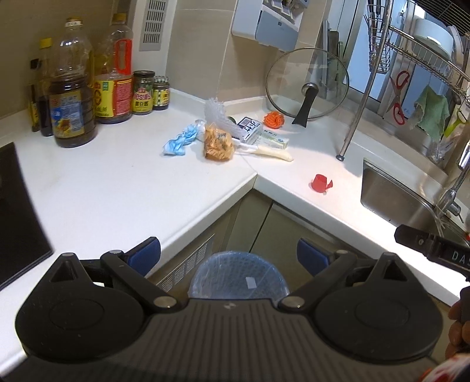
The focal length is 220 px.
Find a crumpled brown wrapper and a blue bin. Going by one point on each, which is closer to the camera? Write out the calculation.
Crumpled brown wrapper: pixel (218, 144), depth ≈ 43.2 cm
Blue bin: pixel (238, 276), depth ≈ 60.2 cm
Compare the depths: 43.2 < 60.2
Closer: crumpled brown wrapper
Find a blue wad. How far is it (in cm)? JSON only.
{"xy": [180, 141], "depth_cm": 43.3}
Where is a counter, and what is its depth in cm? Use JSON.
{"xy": [117, 182], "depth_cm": 34.3}
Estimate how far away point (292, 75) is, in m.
0.84
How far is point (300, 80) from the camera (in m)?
0.84
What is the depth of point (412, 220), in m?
0.65
